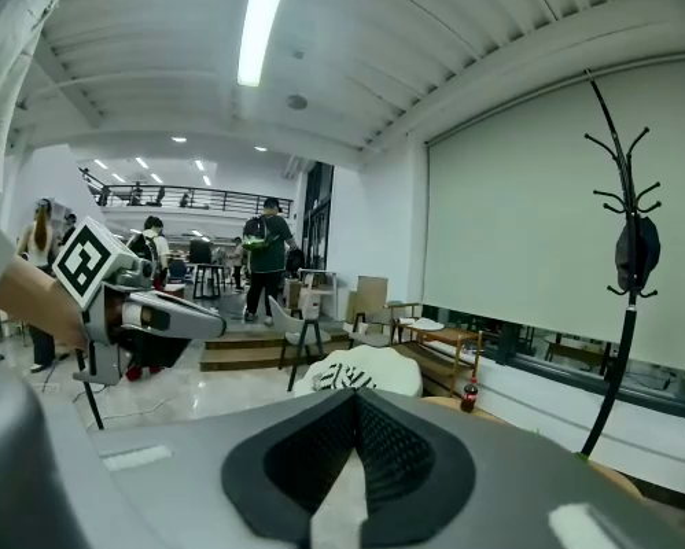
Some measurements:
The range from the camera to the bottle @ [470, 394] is 70.3 cm.
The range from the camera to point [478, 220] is 153.2 cm.
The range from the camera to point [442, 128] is 180.7 cm.
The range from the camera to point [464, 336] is 109.3 cm.
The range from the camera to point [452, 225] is 178.5 cm.
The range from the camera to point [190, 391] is 133.0 cm.
